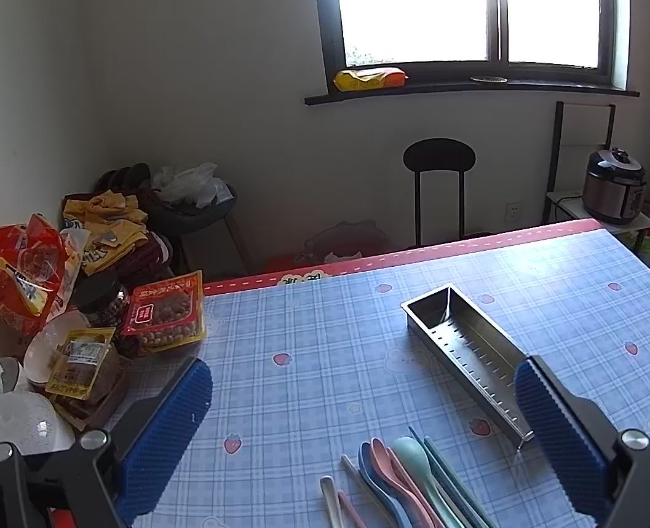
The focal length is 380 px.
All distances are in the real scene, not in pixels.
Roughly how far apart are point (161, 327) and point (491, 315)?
1.738 feet

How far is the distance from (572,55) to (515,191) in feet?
2.52

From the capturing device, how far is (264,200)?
56.01 inches

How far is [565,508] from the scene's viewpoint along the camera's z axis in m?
0.30

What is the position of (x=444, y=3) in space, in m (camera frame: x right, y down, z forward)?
(0.441, -1.027, 1.180)

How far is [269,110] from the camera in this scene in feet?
4.11

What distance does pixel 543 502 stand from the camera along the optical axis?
1.048 ft

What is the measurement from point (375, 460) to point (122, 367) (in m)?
0.41

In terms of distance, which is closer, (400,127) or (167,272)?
(167,272)

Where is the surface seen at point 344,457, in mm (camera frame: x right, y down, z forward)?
(19, 237, 423)

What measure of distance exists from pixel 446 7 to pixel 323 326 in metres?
1.33

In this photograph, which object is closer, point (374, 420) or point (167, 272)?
point (374, 420)

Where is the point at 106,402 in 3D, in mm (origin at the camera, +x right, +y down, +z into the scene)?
(-343, 213, 490)

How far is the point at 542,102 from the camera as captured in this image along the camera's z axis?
1.29 m

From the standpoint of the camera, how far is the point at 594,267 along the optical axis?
2.058 ft

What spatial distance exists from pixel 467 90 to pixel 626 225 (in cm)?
88.6

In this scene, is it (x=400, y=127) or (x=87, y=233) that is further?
(x=400, y=127)

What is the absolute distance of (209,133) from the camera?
4.164 ft

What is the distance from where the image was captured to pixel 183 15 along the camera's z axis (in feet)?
3.38

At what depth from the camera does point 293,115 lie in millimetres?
1270

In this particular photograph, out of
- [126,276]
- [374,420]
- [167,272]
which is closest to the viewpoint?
[374,420]

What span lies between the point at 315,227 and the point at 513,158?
2.926ft

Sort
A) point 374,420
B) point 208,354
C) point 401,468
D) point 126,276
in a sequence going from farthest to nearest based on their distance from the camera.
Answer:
point 126,276 > point 208,354 > point 374,420 > point 401,468
